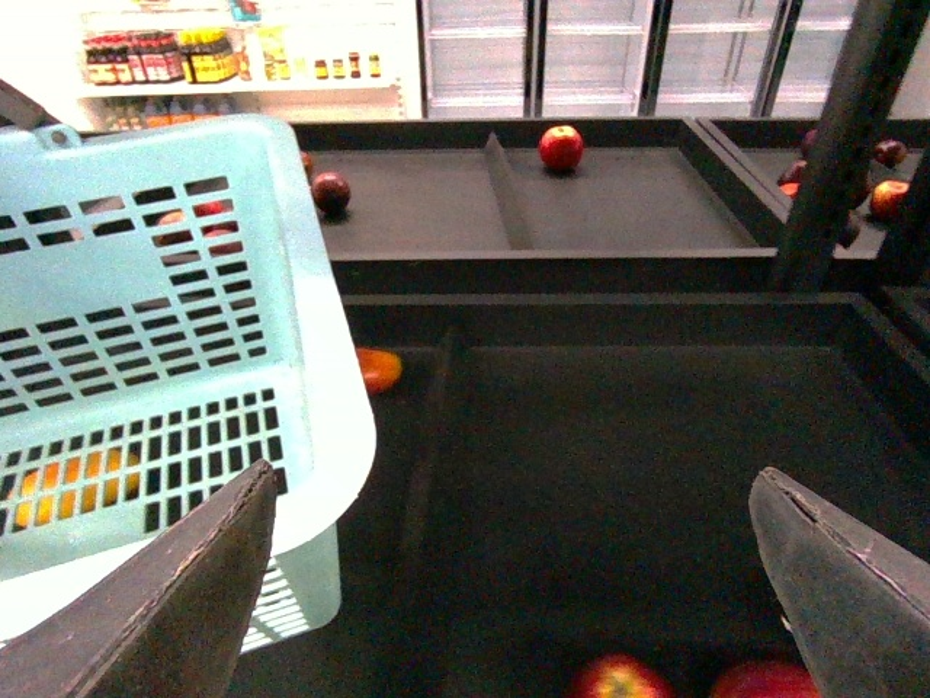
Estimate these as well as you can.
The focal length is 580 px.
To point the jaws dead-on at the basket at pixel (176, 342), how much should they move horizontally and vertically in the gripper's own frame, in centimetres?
left 21.6 centimetres, down 12.8 centimetres
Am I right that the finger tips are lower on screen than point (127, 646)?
no
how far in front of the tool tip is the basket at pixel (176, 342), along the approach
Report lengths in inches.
11.2 inches
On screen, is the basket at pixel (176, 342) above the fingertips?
yes
